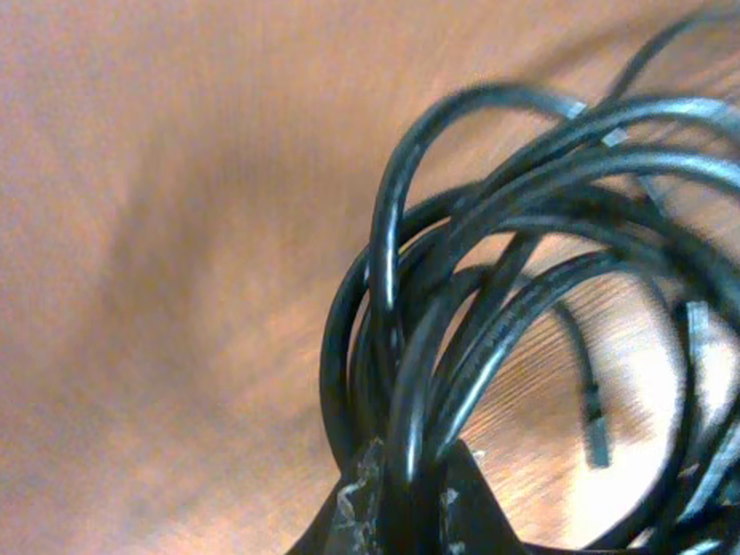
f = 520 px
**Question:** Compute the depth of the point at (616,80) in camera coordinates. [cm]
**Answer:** 19.4 cm

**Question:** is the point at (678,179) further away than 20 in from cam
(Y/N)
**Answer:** N

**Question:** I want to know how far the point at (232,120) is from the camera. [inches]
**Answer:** 7.9 in

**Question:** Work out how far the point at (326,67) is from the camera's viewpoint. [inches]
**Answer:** 7.9 in

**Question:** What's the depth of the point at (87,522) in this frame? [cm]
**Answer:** 18.9 cm

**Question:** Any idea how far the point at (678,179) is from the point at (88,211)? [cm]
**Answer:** 22.1 cm

